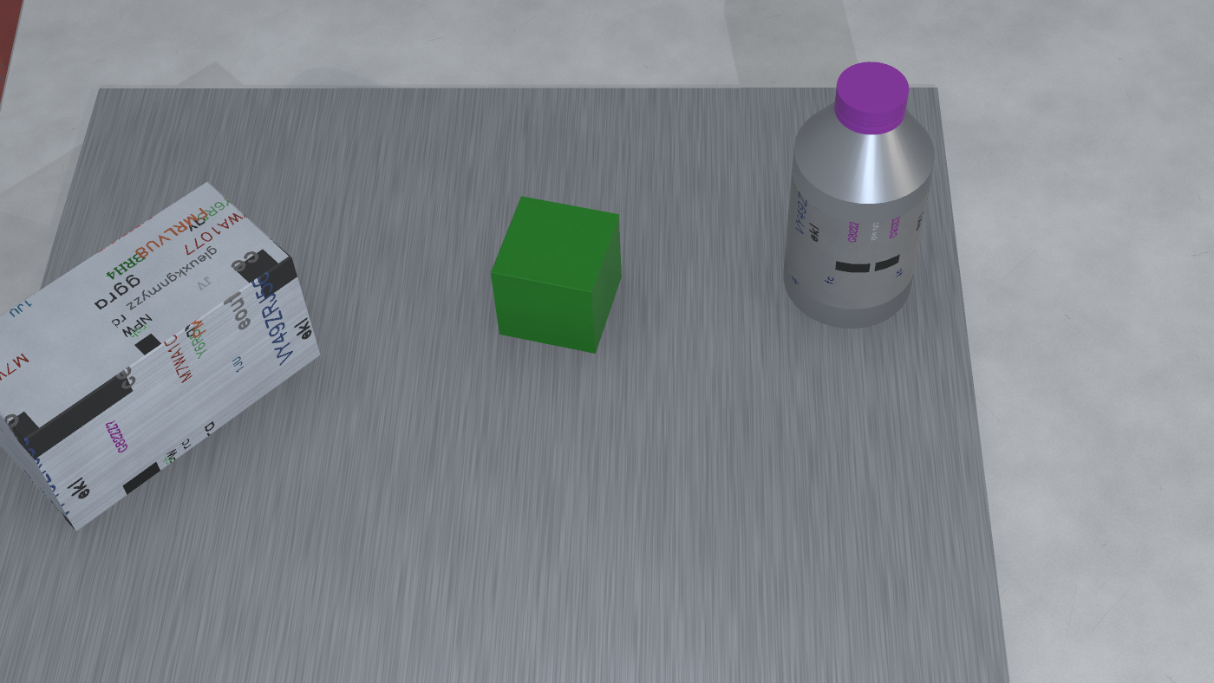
Q1. please estimate depth for the bottle at pixel (858, 201)
In centimetres, please. Return JSON.
A1. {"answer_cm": 70}

Q2. please estimate depth for the box at pixel (147, 352)
In centimetres, please. Return JSON.
A2. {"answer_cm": 69}

Q3. please estimate depth for the cube at pixel (557, 274)
In centimetres, please. Return JSON.
A3. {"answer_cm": 74}

Q4. please estimate depth for the spot at pixel (107, 492)
In centimetres, please. Return JSON.
A4. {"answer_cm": 72}

Q5. please estimate depth for the spot at pixel (286, 364)
In centimetres, please. Return JSON.
A5. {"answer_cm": 76}

Q6. please estimate depth for the spot at pixel (170, 310)
In centimetres, please. Return JSON.
A6. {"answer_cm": 70}

